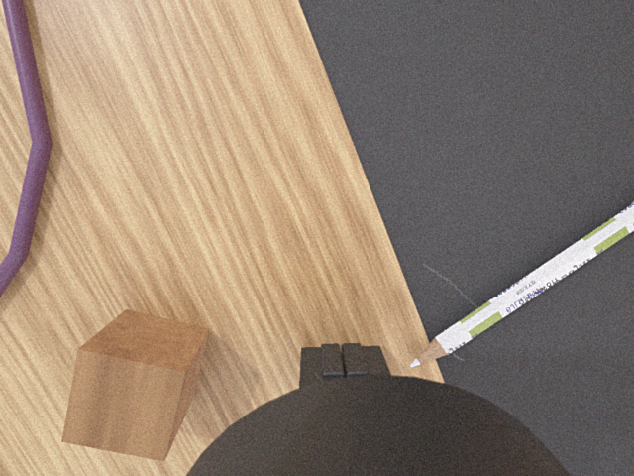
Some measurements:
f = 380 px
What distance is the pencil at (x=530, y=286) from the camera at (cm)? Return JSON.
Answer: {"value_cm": 13.5}
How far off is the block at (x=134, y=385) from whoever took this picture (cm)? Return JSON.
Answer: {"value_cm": 10.9}
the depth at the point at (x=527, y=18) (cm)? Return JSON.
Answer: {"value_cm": 12.7}
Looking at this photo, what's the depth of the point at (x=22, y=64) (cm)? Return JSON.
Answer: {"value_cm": 11.5}
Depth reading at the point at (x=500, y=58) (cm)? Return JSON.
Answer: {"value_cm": 12.9}
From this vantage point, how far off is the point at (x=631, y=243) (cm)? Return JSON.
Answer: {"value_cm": 14.3}
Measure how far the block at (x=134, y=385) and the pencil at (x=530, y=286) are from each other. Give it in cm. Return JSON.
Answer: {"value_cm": 13.5}
